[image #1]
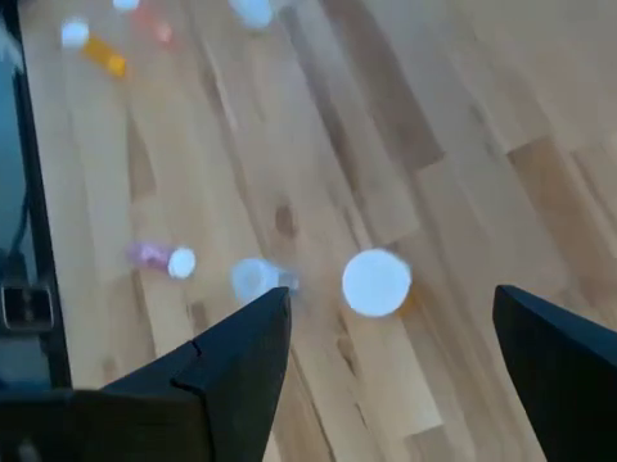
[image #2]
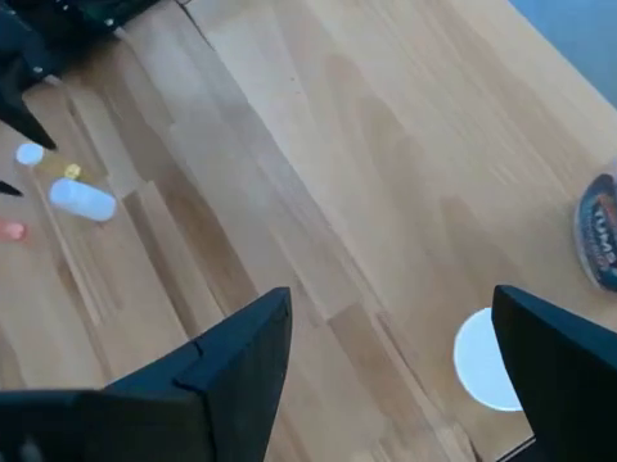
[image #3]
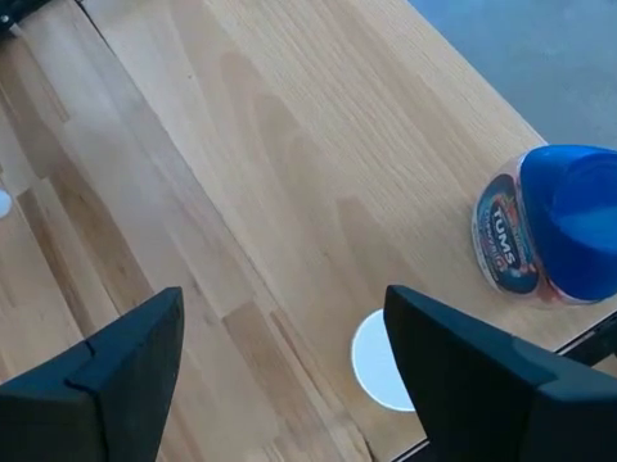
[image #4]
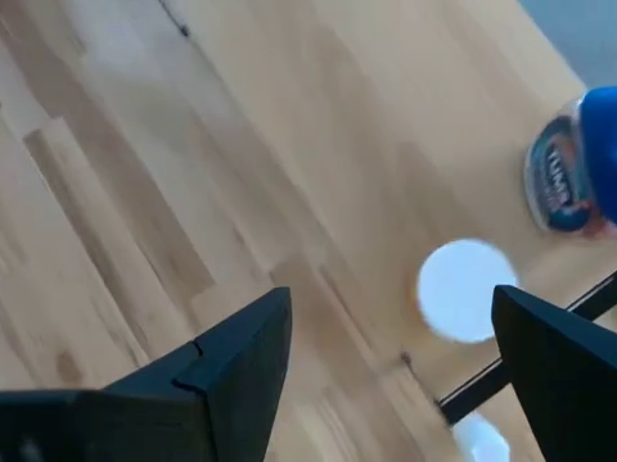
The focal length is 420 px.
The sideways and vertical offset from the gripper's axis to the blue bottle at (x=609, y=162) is 97 millimetres right and 21 millimetres up.
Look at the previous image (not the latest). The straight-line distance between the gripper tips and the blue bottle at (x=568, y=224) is 131 millimetres.
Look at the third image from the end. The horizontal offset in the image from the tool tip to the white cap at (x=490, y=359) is 48 millimetres right.
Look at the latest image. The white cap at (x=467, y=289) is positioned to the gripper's right.
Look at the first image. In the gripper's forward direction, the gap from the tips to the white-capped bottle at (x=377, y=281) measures 154 millimetres.
